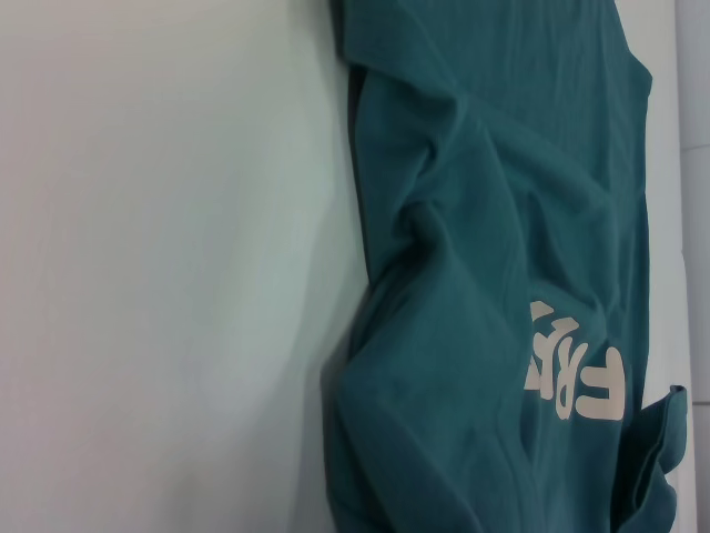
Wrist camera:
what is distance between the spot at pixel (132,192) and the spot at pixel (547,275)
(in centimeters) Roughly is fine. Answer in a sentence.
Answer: The distance from the spot at pixel (132,192) to the spot at pixel (547,275) is 28 centimeters.
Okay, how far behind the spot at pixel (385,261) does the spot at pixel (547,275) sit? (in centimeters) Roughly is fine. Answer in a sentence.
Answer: Taking the spot at pixel (385,261) as the reference, the spot at pixel (547,275) is farther away by 14 centimeters.
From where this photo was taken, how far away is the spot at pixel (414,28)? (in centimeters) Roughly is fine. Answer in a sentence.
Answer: By my estimate, the spot at pixel (414,28) is 22 centimeters from the camera.
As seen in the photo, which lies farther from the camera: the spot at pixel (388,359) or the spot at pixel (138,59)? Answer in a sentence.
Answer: Checking the spot at pixel (388,359) against the spot at pixel (138,59), the farther from the camera turns out to be the spot at pixel (388,359).
